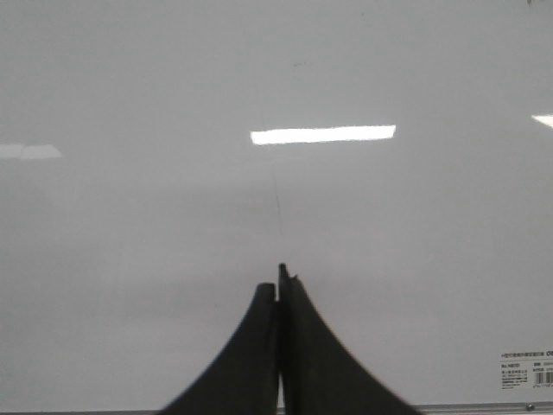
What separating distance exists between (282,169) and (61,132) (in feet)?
0.53

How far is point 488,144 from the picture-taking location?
0.958ft

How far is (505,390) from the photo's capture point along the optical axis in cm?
30.0

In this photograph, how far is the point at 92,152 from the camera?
309 millimetres

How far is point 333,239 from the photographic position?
0.979ft

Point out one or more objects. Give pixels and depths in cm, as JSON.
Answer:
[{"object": "small label", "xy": [525, 367], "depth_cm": 29.9}]

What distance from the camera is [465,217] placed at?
295 millimetres

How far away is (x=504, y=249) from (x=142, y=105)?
272 mm

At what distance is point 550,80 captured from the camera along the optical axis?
11.35 inches

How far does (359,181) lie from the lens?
29.7 cm

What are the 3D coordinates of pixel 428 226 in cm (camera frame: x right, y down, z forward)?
(10.7, 2.0, 29.5)

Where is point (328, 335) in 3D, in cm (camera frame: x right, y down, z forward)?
(1.1, 2.7, 8.5)

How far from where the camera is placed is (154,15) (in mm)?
301

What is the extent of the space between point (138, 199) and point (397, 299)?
7.72 inches

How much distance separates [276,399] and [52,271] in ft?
0.98
